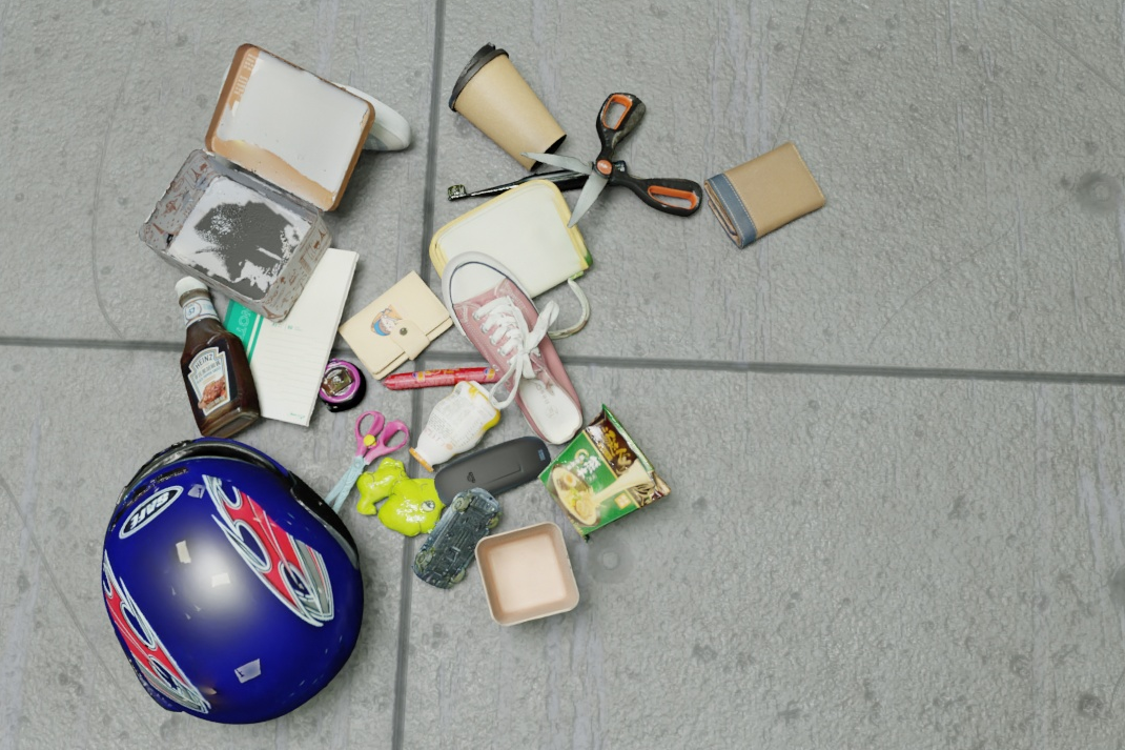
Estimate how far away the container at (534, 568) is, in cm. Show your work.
Edges: (515, 529), (539, 619)
Physical size across the view ≈ 9.7 cm
Size in pixels = √((539 − 515)² + (619 − 529)²) = 93 px
Focal length ≈ 960 px
Distance from the camera = focal length × physical size ÷ size in pixels = 960 × 9.7 ÷ 93 = 100.1 cm
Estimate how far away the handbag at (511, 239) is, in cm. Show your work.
Edges: (429, 258), (591, 258)
Physical size across the view ≈ 18.7 cm
Size in pixels = 591 − 429 = 162 px
Distance from the camera = focal length × physical size ÷ size in pixels = 960 × 18.7 ÷ 162 = 110.8 cm
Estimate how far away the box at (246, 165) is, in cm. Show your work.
Edges: (321, 77), (209, 286)
Physical size across the view ≈ 26.6 cm
Size in pixels = √((321 − 209)² + (286 − 77)²) = 237 px
Distance from the camera = focal length × physical size ÷ size in pixels = 960 × 26.6 ÷ 237 = 107.7 cm
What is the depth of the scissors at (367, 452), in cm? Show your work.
Edges: (404, 423), (326, 502)
Physical size across the view ≈ 12.4 cm
Size in pixels = √((404 − 326)² + (502 − 423)²) = 111 px
Distance from the camera = focal length × physical size ÷ size in pixels = 960 × 12.4 ÷ 111 = 107.2 cm
